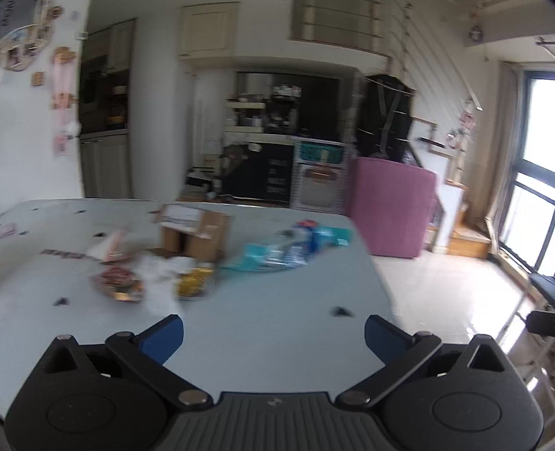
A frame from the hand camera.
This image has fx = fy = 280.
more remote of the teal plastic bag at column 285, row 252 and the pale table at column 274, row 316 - The teal plastic bag
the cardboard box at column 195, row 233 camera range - 42.1 centimetres
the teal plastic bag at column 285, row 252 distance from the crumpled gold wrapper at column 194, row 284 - 15.8 centimetres
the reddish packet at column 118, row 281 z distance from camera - 34.9 centimetres
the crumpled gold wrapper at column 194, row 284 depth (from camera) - 36.0 centimetres
